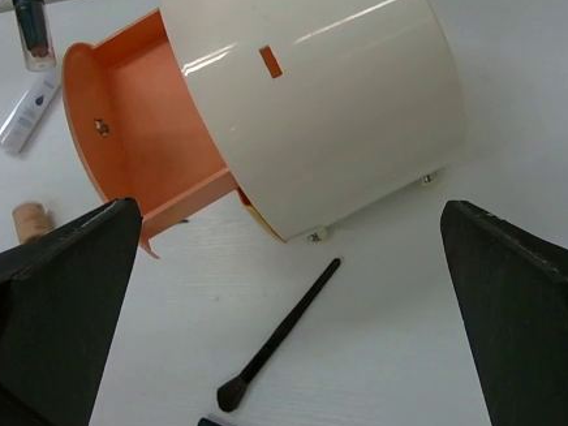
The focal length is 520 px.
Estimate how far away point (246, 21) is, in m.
0.342
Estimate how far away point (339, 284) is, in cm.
48.8
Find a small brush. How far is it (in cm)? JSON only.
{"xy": [229, 395], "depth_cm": 46.4}
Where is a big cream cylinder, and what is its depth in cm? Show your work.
Position in the image: (315, 61)
Edges: (206, 126), (433, 12)
Size in pixels = √((433 - 206)² + (126 - 12)²) = 254 px
Actual size ≈ 16.2 cm
Depth = focal length × actual size / size in pixels = 520 × 16.2 / 254 = 33.2 cm
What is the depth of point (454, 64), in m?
0.337
